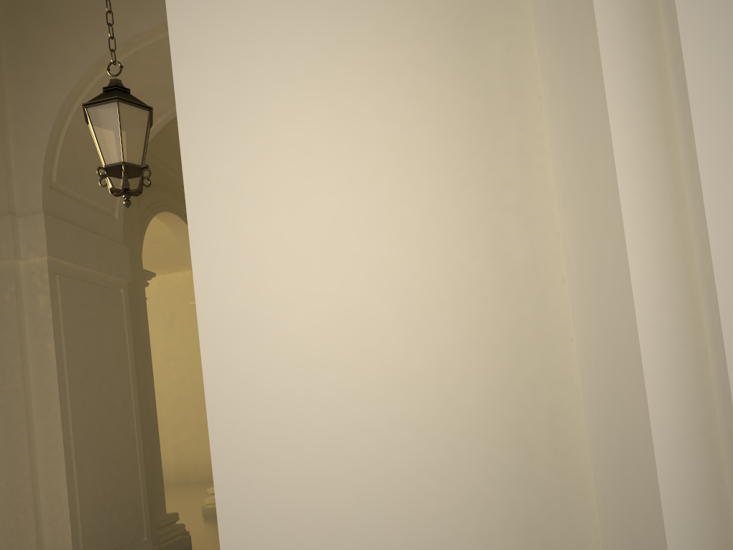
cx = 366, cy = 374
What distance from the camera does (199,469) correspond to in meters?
19.6

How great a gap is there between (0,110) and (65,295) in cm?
189

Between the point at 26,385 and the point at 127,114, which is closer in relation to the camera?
the point at 127,114

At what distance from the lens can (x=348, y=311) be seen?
36.5 inches

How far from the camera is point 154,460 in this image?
9.06m

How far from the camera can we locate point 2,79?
6249 mm

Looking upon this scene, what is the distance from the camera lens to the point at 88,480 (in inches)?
250

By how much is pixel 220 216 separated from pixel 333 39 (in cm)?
32

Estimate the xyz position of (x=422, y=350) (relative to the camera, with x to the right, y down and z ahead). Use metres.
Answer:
(0.08, -0.04, 0.91)

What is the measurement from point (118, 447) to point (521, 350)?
678cm

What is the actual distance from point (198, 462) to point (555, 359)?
19774 mm

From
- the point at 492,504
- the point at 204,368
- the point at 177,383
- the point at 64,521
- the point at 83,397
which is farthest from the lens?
the point at 177,383

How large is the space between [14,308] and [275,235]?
608cm

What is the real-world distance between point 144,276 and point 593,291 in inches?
387

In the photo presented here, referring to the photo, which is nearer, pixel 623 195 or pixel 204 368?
pixel 623 195

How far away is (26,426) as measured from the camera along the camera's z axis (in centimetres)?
600

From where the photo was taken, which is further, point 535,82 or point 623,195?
point 535,82

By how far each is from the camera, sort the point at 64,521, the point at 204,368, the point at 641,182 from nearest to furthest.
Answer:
the point at 641,182 < the point at 204,368 < the point at 64,521

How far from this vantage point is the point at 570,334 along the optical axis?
0.87m

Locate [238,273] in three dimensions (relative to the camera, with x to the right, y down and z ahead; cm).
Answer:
(-20, -16, 96)

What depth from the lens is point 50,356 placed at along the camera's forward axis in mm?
6088

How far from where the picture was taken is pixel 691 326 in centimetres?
50

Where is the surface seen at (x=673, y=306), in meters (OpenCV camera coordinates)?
(0.25, -0.06, 0.51)
